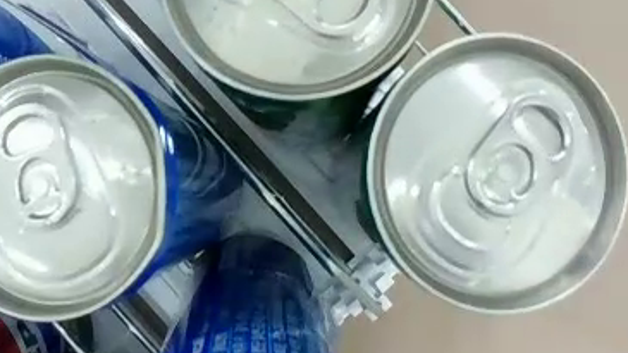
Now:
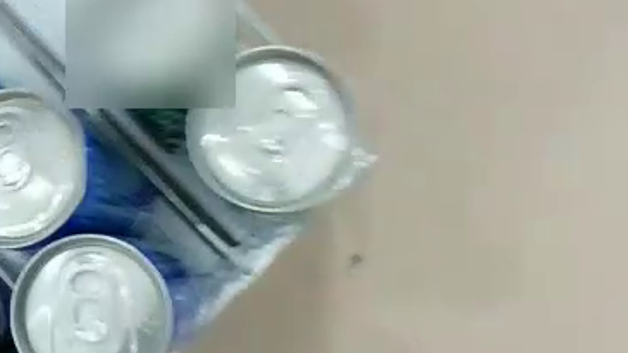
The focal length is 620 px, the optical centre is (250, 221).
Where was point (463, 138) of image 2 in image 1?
out of view
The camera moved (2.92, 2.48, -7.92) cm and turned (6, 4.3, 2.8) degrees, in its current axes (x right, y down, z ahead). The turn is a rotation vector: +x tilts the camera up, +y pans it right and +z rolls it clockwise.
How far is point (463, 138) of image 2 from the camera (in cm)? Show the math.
Match in image 1: out of view, so can't triangulate
Estimated depth ≈ 33.1 cm
